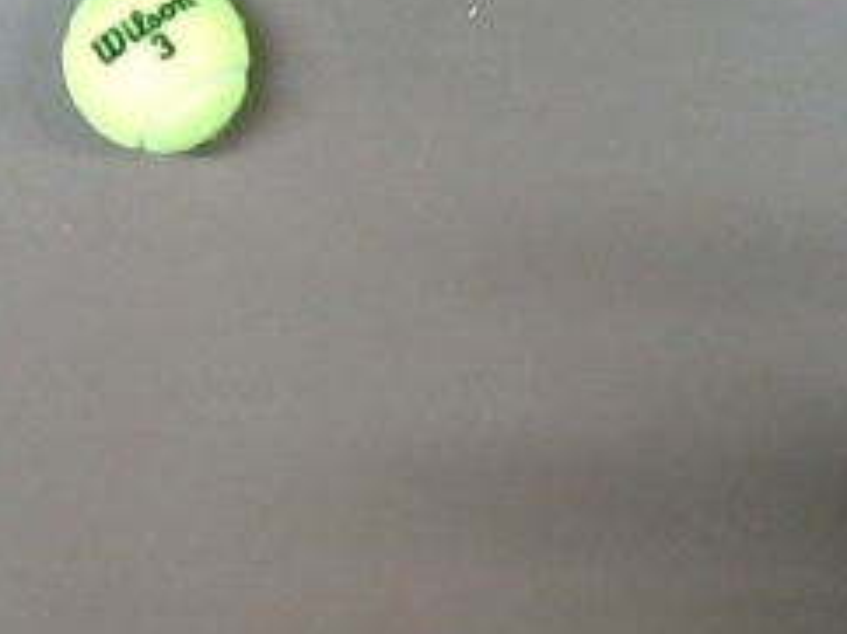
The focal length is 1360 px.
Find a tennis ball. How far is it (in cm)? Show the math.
Position in the image: (155, 57)
Endpoints: (64, 59), (250, 59)
Apparent span = 250 - 64 = 186 px
Actual span ~ 6.7 cm
Distance from the camera = focal length * actual span / apparent span = 1360 * 6.7 / 186 = 49.0 cm
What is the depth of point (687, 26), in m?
0.53
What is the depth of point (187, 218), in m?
0.55
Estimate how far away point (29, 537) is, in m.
0.59
